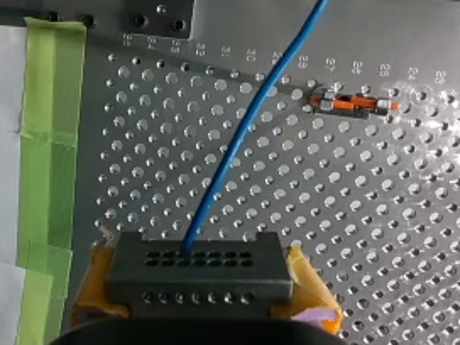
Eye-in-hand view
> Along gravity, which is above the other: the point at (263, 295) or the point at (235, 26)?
The point at (263, 295).
